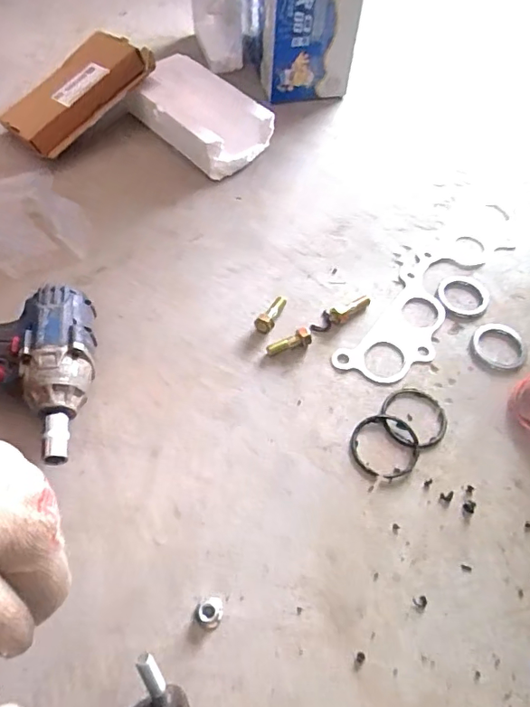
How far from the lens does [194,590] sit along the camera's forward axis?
15.77 inches

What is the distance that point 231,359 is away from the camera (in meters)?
0.52

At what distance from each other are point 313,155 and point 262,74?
0.653ft

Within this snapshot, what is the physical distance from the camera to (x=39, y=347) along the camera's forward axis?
0.45 m

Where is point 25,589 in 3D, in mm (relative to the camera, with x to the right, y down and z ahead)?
(-128, 126, 273)

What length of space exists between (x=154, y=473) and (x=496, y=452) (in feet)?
1.02

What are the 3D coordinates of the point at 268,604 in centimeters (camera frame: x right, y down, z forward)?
(0.2, 19.5, 39.7)

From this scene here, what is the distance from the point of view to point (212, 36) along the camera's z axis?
2.774ft

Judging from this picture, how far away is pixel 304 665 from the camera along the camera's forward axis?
1.230ft

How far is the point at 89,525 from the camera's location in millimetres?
427

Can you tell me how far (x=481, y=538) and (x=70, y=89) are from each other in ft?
2.41

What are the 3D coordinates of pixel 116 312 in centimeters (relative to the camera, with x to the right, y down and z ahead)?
(-16.0, -4.4, 55.0)

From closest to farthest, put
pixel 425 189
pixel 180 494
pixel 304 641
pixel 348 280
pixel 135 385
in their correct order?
pixel 304 641
pixel 180 494
pixel 135 385
pixel 348 280
pixel 425 189

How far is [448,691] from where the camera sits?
36.6 centimetres

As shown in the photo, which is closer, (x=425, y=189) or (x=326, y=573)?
(x=326, y=573)

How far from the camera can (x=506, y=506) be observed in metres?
0.44

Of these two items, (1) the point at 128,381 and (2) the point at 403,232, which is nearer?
(1) the point at 128,381

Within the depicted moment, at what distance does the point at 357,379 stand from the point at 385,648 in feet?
0.77

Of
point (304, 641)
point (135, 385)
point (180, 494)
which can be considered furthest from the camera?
point (135, 385)

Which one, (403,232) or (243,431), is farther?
(403,232)

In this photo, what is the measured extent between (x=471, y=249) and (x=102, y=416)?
1.510 feet

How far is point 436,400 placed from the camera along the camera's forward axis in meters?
0.50

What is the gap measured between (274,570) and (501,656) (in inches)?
7.01
